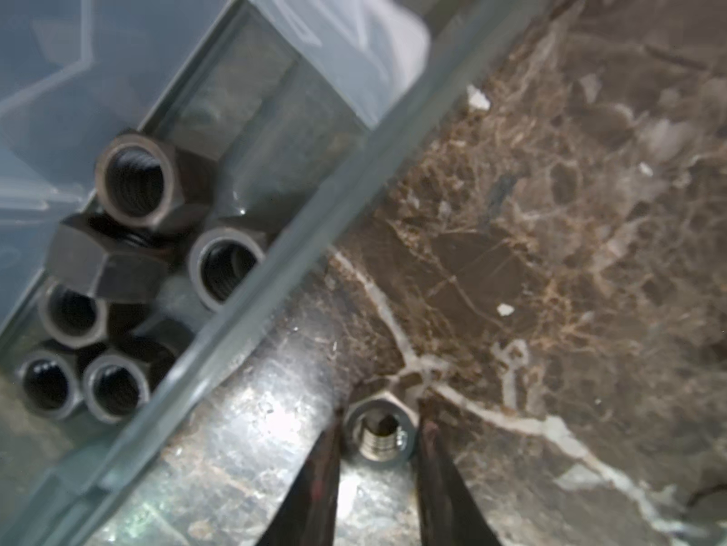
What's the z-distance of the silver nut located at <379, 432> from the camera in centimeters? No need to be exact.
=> 10 cm
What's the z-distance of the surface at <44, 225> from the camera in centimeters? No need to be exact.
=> 9 cm
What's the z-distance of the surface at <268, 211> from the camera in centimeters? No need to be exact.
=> 9 cm
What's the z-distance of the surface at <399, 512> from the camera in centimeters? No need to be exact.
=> 10 cm
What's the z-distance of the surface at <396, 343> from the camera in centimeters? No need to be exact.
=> 9 cm
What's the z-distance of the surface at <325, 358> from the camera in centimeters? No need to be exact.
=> 10 cm
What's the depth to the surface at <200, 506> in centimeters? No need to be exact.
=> 11 cm
